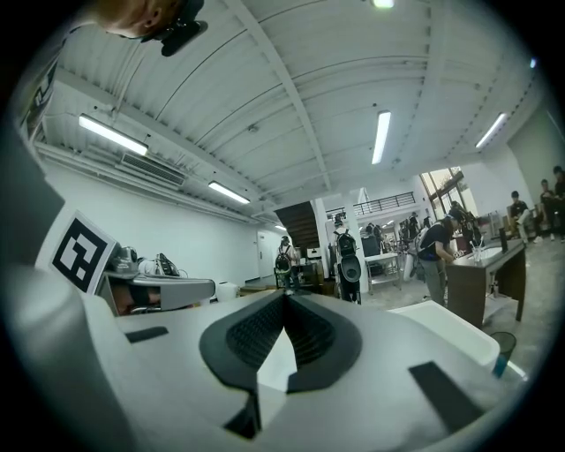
1. Along the viewing direction, how far away is the spot at <254, 154>, in feet? Roughly is fine.
7 feet
2. Need to know if the spot at <365, 144> is further from the camera than the spot at <385, 287>. Yes or no?
No
3. How far does the camera sit from the spot at <388, 261>, in feet? Roughly is fine.
8 feet
4. between the spot at <361, 124> and the spot at <229, 284> which is further from camera
The spot at <229, 284>
5. Depth estimate for the spot at <212, 161>, please. Answer in feet. Roughly is fine.
7 feet
6. what's the real distance the spot at <365, 144> to the spot at <212, 161>
Answer in feet. Roughly is fine.
9 feet
